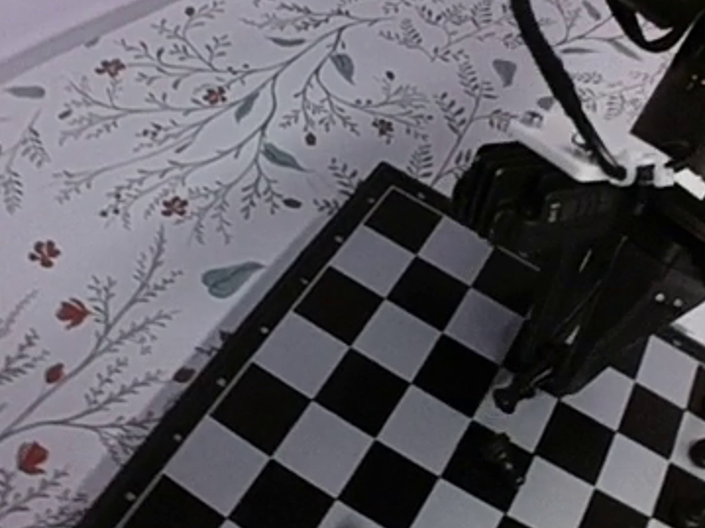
(1) From where this photo was taken, how far away is the spot at pixel [207, 277], in centimetres? Leave out the unit.
Solution: 32.9
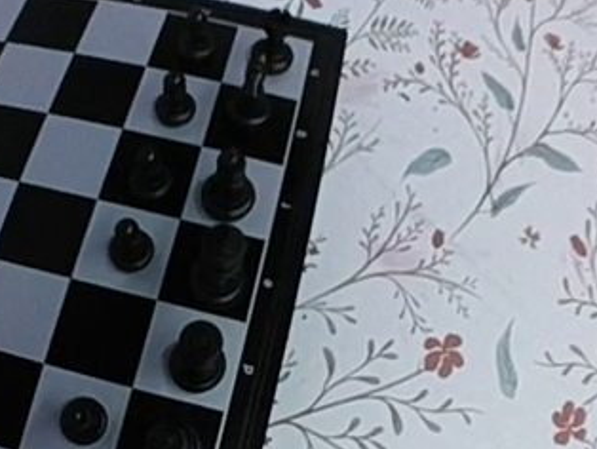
(2) From where this photo was taken, how far away is the spot at pixel [434, 136], in centimetres? Leave out the unit.
Solution: 28.5
